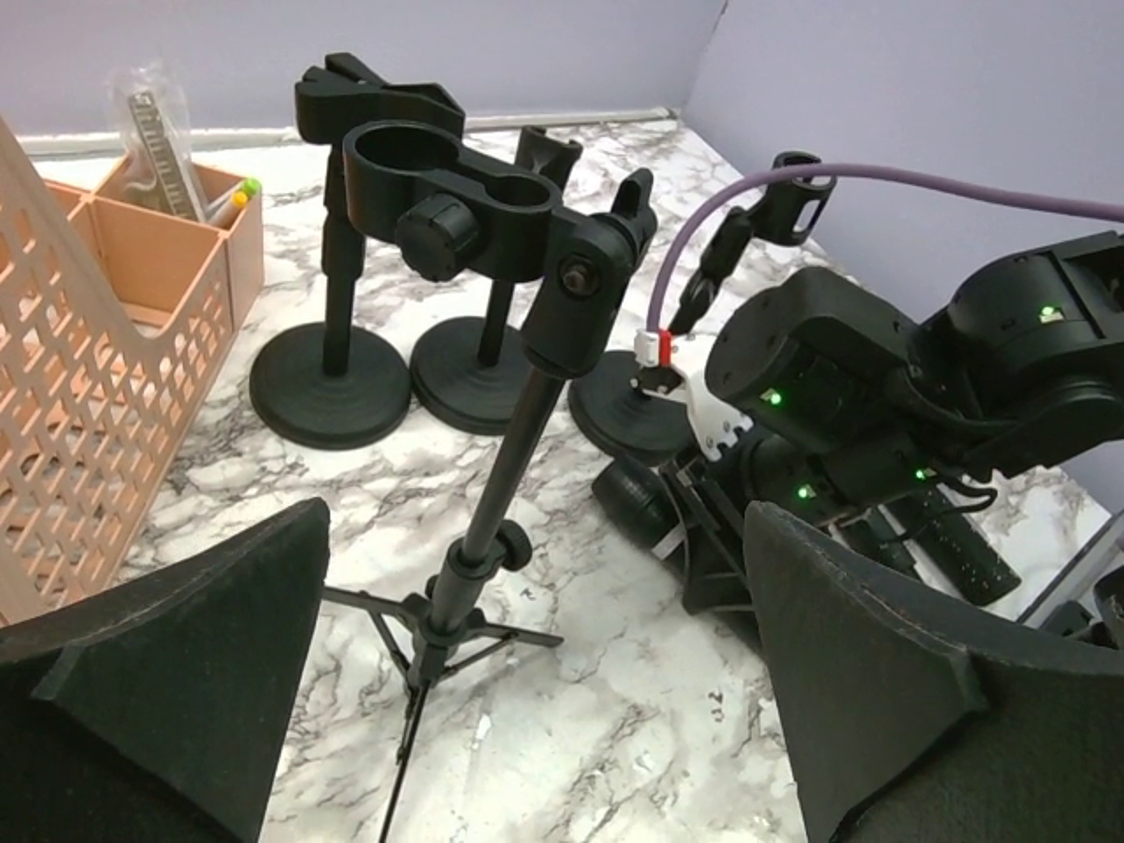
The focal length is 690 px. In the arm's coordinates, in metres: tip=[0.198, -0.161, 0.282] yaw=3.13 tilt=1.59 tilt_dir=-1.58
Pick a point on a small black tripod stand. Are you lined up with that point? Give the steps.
Small black tripod stand: pixel (587, 262)
Going straight down, the gripper lands at: (402, 788)
Gap right in the image ≈ 0.000 m
Gap up in the image ≈ 0.044 m
Image right, in the arm's axes = (cos(yaw), sin(yaw)) = (cos(3.13), sin(3.13)) = (-1.000, 0.012)
Image up, in the arm's axes = (-sin(yaw), cos(yaw)) = (-0.012, -1.000)
Move = gap right × image right + gap up × image up = 0.000 × (-1.000, 0.012) + 0.044 × (-0.012, -1.000) = (-0.001, -0.044) m
Target = tip + move = (0.198, -0.161) + (-0.001, -0.044) = (0.197, -0.205) m
Distance to move = √((-0.001)² + (-0.044)²) = 0.044 m
Lined up (within 0.02 m)? 0.044 ≥ 0.02, so no
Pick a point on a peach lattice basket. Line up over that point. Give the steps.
Peach lattice basket: pixel (111, 334)
Going straight down, the gripper lands at: (402, 788)
Gap right in the image ≈ -0.168 m
Gap up in the image ≈ 0.153 m
Image right, in the arm's axes = (cos(yaw), sin(yaw)) = (cos(3.13), sin(3.13)) = (-1.000, 0.012)
Image up, in the arm's axes = (-sin(yaw), cos(yaw)) = (-0.012, -1.000)
Move = gap right × image right + gap up × image up = -0.168 × (-1.000, 0.012) + 0.153 × (-0.012, -1.000) = (0.166, -0.155) m
Target = tip + move = (0.198, -0.161) + (0.166, -0.155) = (0.364, -0.316) m
Distance to move = √(0.166² + (-0.155)²) = 0.227 m
Lined up to begin with (within 0.02 m)? 0.227 ≥ 0.02, so no
